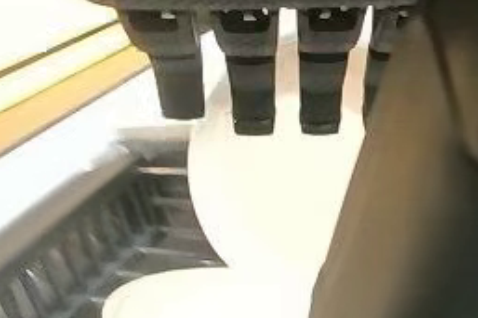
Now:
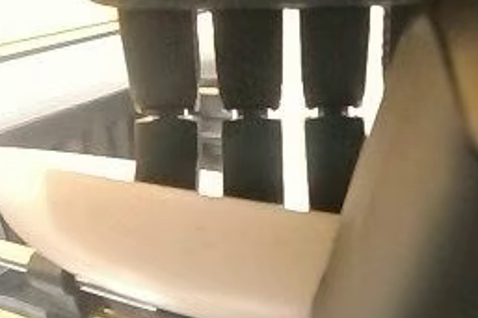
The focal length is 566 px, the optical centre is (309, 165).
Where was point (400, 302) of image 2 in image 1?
on the gripper
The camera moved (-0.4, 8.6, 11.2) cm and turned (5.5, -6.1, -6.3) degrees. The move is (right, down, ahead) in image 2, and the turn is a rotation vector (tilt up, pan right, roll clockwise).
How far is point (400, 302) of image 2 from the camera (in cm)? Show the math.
Match in image 1: it moves with the camera, so can't triangulate
Depth ≈ 5.9 cm
